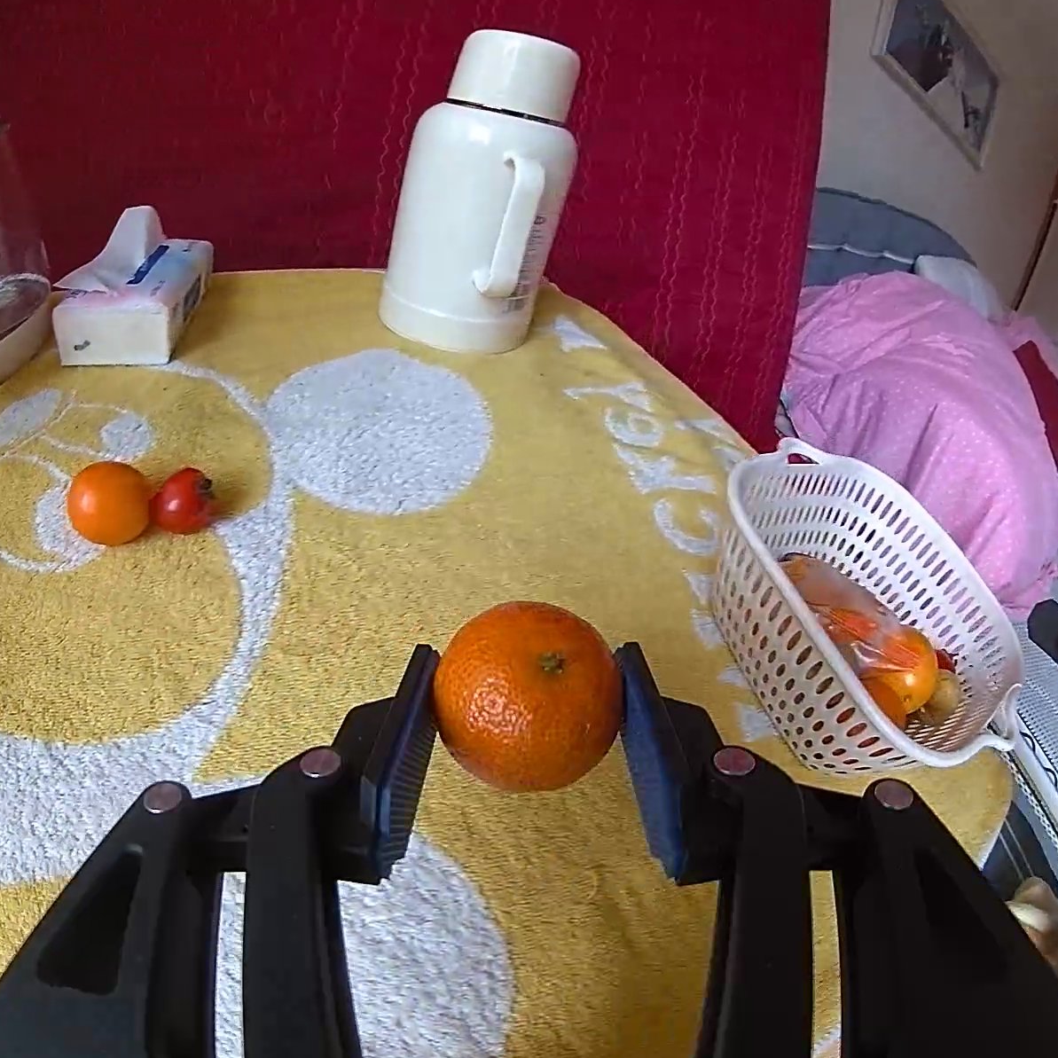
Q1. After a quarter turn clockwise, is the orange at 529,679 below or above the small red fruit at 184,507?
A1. below

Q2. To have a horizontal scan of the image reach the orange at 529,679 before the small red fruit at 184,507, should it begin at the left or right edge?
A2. right

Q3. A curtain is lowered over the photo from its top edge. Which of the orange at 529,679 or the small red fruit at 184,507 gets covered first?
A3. the small red fruit

